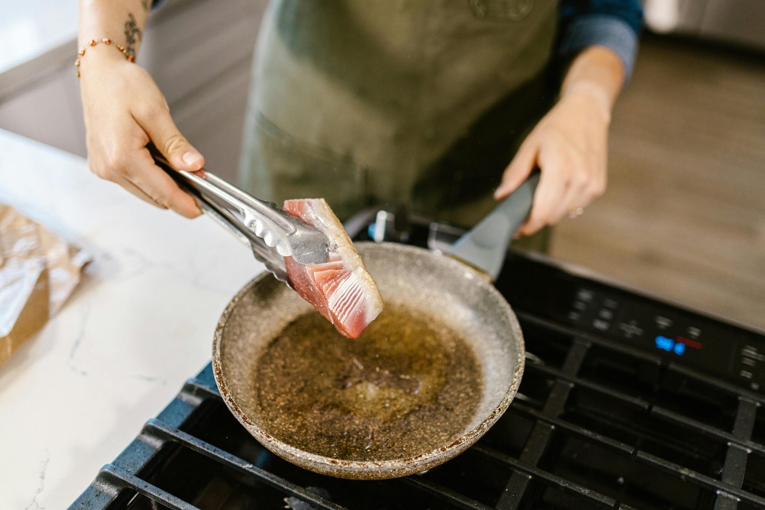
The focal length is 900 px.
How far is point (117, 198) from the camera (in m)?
0.98
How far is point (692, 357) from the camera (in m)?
0.82
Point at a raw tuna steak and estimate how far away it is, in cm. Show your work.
Pixel: (335, 275)
Endpoints: (303, 200), (359, 334)
Span in the image = √((359 − 303)² + (334 − 200)²) = 145 px
Physical span ≈ 11.5 cm
Distance from the camera = focal length × physical span ÷ span in the image = 900 × 11.5 ÷ 145 = 71.4 cm
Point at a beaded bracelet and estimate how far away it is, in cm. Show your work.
Pixel: (105, 42)
Endpoints: (78, 54), (126, 49)
Span in the image = √((126 − 78)² + (54 − 49)²) = 48 px
Physical span ≈ 4.6 cm
Distance from the camera = focal length × physical span ÷ span in the image = 900 × 4.6 ÷ 48 = 86.2 cm
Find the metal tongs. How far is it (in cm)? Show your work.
Pixel: (252, 220)
Endpoints: (147, 146), (324, 261)
Span in the image = √((324 − 147)² + (261 − 146)²) = 211 px
Physical span ≈ 16.6 cm
Distance from the camera = focal length × physical span ÷ span in the image = 900 × 16.6 ÷ 211 = 70.8 cm
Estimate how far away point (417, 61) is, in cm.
102.8
